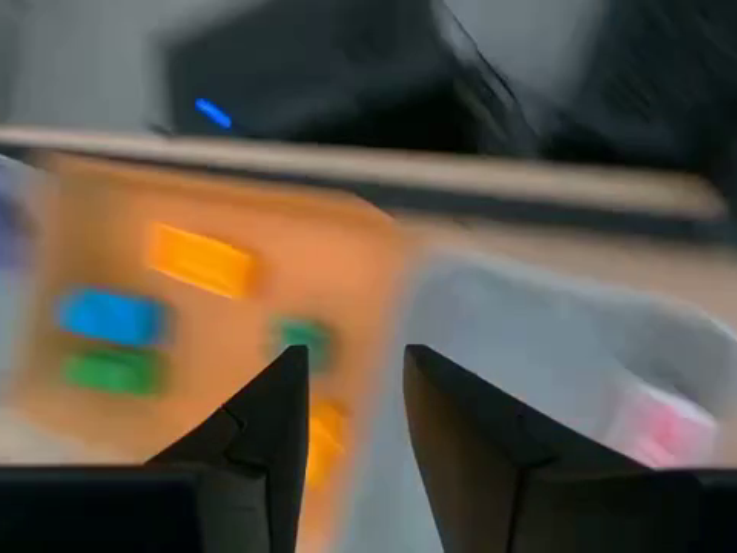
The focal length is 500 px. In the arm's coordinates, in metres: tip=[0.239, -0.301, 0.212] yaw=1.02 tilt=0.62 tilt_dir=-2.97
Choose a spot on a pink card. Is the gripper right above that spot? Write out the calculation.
Pink card: pixel (659, 423)
Where the gripper would land: (470, 338)
Gap right in the image: about 0.093 m
Gap up in the image: about -0.042 m
Image right, in the arm's axes = (cos(yaw), sin(yaw)) = (cos(1.02), sin(1.02)) = (0.523, 0.852)
Image up, in the arm's axes = (-sin(yaw), cos(yaw)) = (-0.852, 0.523)
Move = gap right * image right + gap up * image up = 0.093 * (0.523, 0.852) + (-0.042) * (-0.852, 0.523) = (0.084, 0.057) m
New position = tip + move = (0.239, -0.301) + (0.084, 0.057) = (0.323, -0.244) m
Length of the move = sqrt(0.084^2 + 0.057^2) = 0.102 m
Lined up (within 0.02 m)? 0.102 >= 0.02, so no
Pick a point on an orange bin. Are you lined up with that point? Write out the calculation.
Orange bin: pixel (350, 263)
Where the gripper would land: (470, 338)
Gap right in the image: about -0.071 m
Gap up in the image: about 0.048 m
Image right, in the arm's axes = (cos(yaw), sin(yaw)) = (cos(1.02), sin(1.02)) = (0.523, 0.852)
Image up, in the arm's axes = (-sin(yaw), cos(yaw)) = (-0.852, 0.523)
Move = gap right * image right + gap up * image up = -0.071 * (0.523, 0.852) + 0.048 * (-0.852, 0.523) = (-0.078, -0.035) m
New position = tip + move = (0.239, -0.301) + (-0.078, -0.035) = (0.161, -0.336) m
Length of the move = sqrt((-0.078)^2 + (-0.035)^2) = 0.085 m
Lined up (within 0.02 m)? 0.085 >= 0.02, so no
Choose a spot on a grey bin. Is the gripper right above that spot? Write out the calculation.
Grey bin: pixel (536, 338)
Where the gripper would land: (470, 338)
Gap right in the image: about 0.036 m
Gap up in the image: about 0.001 m
Image right, in the arm's axes = (cos(yaw), sin(yaw)) = (cos(1.02), sin(1.02)) = (0.523, 0.852)
Image up, in the arm's axes = (-sin(yaw), cos(yaw)) = (-0.852, 0.523)
Move = gap right * image right + gap up * image up = 0.036 * (0.523, 0.852) + 0.001 * (-0.852, 0.523) = (0.018, 0.031) m
New position = tip + move = (0.239, -0.301) + (0.018, 0.031) = (0.257, -0.270) m
Length of the move = sqrt(0.018^2 + 0.031^2) = 0.036 m
Lined up (within 0.02 m)? 0.036 >= 0.02, so no
